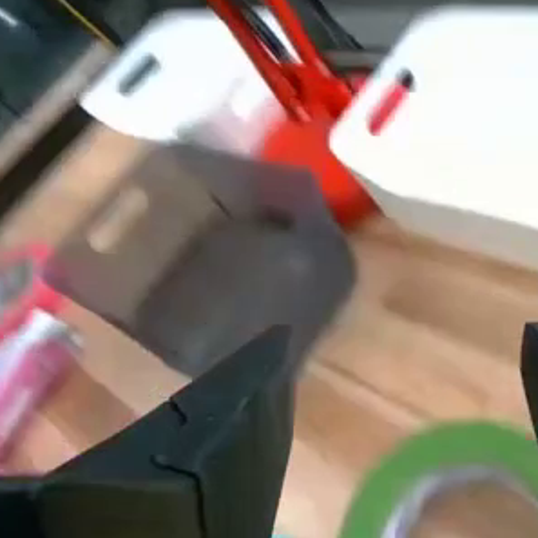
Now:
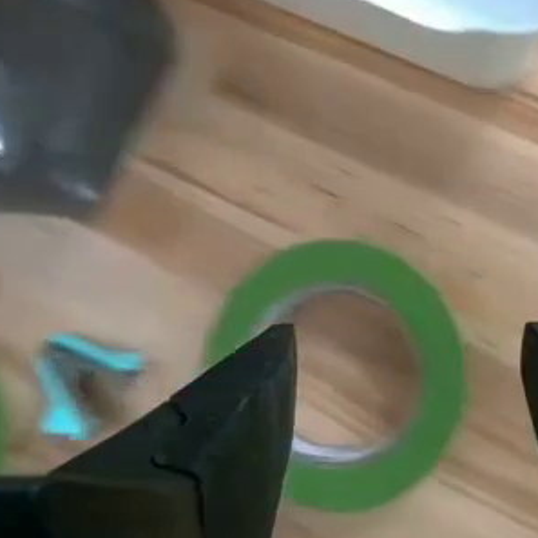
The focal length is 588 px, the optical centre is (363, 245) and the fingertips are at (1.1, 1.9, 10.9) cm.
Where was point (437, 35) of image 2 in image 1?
out of view
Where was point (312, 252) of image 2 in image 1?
[447, 434]
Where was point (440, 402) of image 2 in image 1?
out of view
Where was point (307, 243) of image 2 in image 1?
[445, 425]
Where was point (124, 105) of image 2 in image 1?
[309, 316]
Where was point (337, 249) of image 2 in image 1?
[474, 430]
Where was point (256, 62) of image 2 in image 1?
[416, 283]
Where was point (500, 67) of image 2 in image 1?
out of view
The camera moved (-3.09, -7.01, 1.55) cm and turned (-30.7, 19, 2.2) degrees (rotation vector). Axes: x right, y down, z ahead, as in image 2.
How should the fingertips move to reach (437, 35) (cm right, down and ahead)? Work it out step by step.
In image 1: out of view, so can't triangulate
Depth by eye ≈ 23.7 cm
Right of the camera = (x − centre x) × depth ÷ focal length = (437 − 363) × 23.7 ÷ 588 = 3.0 cm
Down from the camera = (y − centre y) × depth ÷ focal length = (35 − 245) × 23.7 ÷ 588 = -8.5 cm
Offset = (right, down, depth) − fingertips = (3.0, -8.5, 23.7) − (1.1, 1.9, 10.9) = (1.9, -10.4, 12.8) cm
Is that point where the fingertips would close? no
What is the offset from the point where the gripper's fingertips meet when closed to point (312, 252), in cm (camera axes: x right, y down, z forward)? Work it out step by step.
In image 1: (447, 434)
Lens distortion: small
Without the rotation = (447, 434) rotated by (30.7, -19, -2.2) degrees = (246, 108)
Shift in y = 108 − 252 = -144 px
Pixels from centre = 108 − 245 = -137 px
Depth = (focal length × move down − pixels from centre × move ahead) ÷ shift = (588 × (-7.01) − (-137) × 1.55) ÷ (-144) = (-4121.88 − (-212.35)) ÷ (-144) = -3909.53 ÷ (-144) = 27.1 cm
Right of the camera = (x − centre x) × depth ÷ focal length = (312 − 363) × 27.1 ÷ 588 = -2.4 cm
Down from the camera = (y − centre y) × depth ÷ focal length = (252 − 245) × 27.1 ÷ 588 = 0.3 cm
Offset = (right, down, depth) − fingertips = (-2.4, 0.3, 27.1) − (1.1, 1.9, 10.9) = (-3.5, -1.6, 16.2) cm
Is that point where the fingertips would close? no
